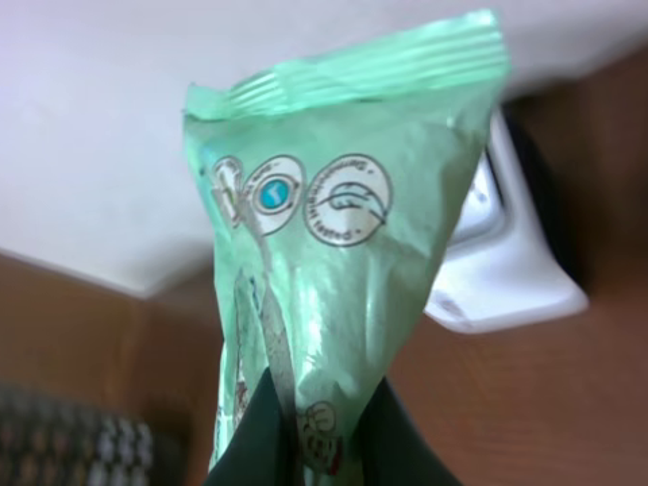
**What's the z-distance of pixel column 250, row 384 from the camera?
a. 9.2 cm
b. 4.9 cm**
a

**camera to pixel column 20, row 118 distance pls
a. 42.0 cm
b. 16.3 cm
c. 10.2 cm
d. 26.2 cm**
a

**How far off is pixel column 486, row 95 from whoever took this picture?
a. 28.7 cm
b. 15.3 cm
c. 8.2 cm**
c

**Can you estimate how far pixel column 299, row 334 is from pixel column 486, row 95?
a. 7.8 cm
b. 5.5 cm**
b

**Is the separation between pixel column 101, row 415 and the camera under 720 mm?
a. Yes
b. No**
a

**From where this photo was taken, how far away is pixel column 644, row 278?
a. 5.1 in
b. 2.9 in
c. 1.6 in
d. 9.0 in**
d

